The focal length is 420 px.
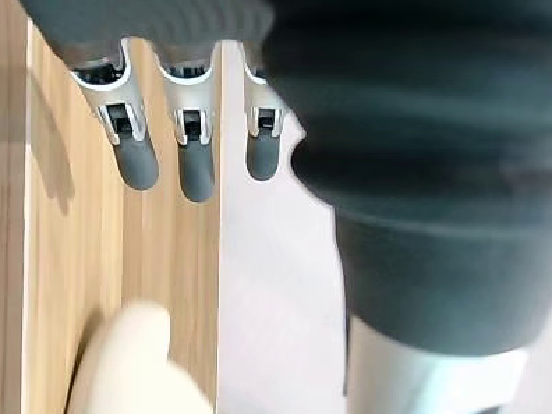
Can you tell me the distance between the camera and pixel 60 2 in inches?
2.61

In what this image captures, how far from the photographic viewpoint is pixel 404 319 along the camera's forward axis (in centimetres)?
6.2

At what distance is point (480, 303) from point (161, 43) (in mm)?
73

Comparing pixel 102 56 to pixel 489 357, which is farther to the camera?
pixel 102 56

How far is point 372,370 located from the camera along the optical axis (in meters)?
0.067

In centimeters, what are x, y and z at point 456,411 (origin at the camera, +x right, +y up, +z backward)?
(2.6, -2.9, -6.0)

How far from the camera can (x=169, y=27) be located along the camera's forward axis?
7.6cm

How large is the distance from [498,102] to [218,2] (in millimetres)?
41

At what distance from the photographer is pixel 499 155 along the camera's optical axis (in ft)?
0.182

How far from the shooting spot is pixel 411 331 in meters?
0.061

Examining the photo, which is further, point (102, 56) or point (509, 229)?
point (102, 56)

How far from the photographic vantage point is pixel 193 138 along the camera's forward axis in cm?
15.5

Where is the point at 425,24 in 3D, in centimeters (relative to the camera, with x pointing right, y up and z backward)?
(1.4, 1.8, -4.5)

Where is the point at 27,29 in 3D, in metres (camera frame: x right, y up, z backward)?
(-0.060, 0.043, -0.102)

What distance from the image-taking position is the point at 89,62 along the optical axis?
9.9cm

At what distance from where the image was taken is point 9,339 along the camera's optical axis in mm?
89

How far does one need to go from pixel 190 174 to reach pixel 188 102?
0.135 feet

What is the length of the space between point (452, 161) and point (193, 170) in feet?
0.416

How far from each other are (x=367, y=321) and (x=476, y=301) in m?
0.016
